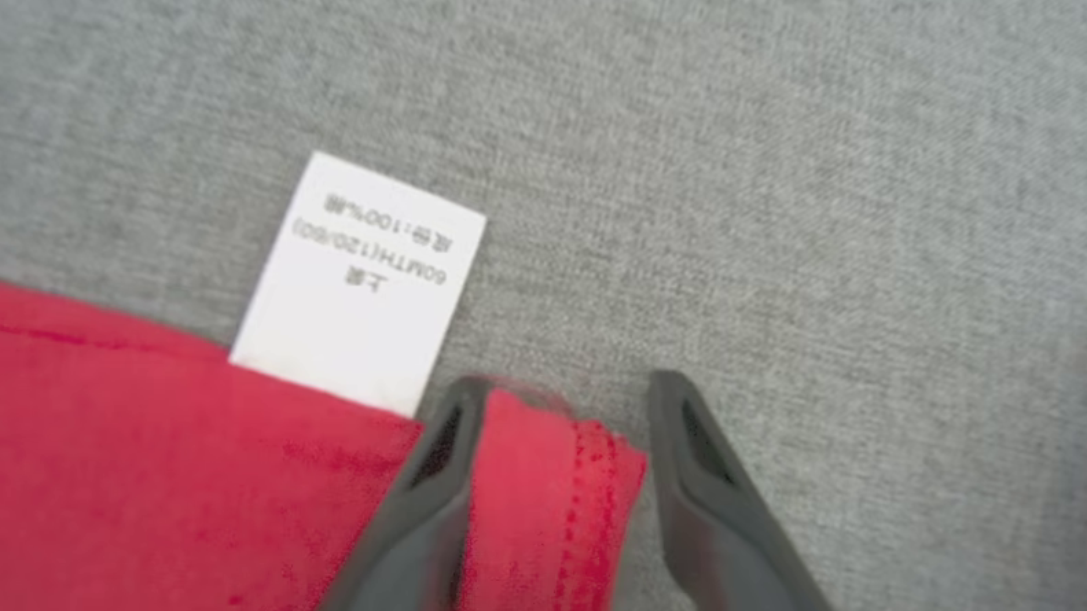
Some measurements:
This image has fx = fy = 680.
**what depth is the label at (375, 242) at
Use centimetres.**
The range from the camera to the label at (375, 242) is 9.7 centimetres.

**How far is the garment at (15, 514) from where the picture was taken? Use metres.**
The camera sees the garment at (15, 514) at a depth of 0.089 metres.

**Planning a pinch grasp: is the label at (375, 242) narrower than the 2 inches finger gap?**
yes

